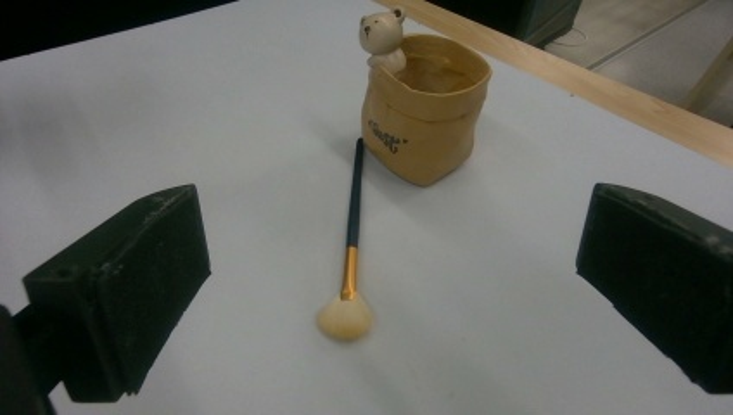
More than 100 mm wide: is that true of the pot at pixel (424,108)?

No

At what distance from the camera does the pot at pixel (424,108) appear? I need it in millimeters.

It's 221 mm away.

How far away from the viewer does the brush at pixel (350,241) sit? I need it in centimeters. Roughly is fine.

The depth is 23 cm.

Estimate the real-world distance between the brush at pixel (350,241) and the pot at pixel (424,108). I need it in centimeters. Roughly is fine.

Approximately 9 cm.

